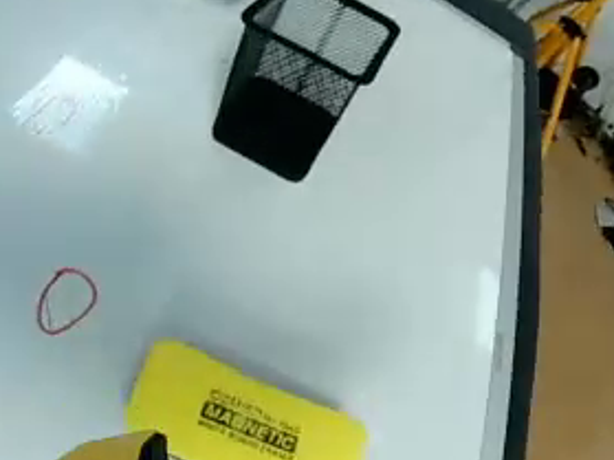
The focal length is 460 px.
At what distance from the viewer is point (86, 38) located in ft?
1.012

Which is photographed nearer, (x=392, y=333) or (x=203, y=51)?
(x=392, y=333)

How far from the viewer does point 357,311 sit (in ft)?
0.890

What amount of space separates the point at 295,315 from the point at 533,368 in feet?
0.595

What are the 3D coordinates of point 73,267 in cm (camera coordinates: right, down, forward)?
(-12.9, 1.9, 23.0)

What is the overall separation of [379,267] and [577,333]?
142.1cm

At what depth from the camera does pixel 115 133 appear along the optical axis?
0.914 ft

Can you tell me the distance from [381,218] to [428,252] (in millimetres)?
39

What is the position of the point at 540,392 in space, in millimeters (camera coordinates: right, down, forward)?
(678, 497, 1201)

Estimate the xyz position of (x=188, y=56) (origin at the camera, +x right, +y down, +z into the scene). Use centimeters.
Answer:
(-9.7, -13.0, 33.2)

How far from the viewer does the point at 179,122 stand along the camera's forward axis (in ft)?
0.982

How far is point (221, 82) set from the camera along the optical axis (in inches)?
12.96

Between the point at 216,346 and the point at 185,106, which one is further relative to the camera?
the point at 185,106

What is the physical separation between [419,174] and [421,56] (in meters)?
0.165

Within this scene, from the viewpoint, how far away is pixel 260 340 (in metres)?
0.245

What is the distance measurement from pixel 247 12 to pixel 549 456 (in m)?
1.362

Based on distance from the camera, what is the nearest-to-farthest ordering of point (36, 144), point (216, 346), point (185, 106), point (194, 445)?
point (194, 445) < point (216, 346) < point (36, 144) < point (185, 106)

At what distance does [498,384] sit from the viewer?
0.274 meters

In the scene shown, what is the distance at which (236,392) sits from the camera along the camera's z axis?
7.92 inches

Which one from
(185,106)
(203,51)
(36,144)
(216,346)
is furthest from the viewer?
(203,51)

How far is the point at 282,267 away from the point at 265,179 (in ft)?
0.204

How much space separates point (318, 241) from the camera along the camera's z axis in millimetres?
288
